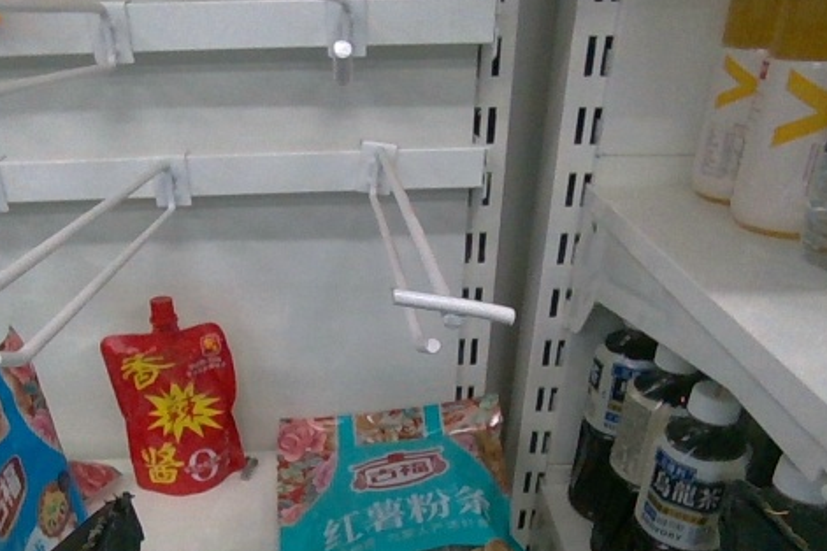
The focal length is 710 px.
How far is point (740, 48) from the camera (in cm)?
44.8
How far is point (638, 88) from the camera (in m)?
0.515
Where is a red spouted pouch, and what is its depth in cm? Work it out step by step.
Pixel: (172, 374)
Edges: (120, 410), (234, 379)
Span in pixels = sqrt((234 - 120)^2 + (410 - 379)^2) = 118 px
Real span: about 9.3 cm
Depth = focal length * real span / span in pixels = 710 * 9.3 / 118 = 56.0 cm
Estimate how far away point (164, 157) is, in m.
0.487
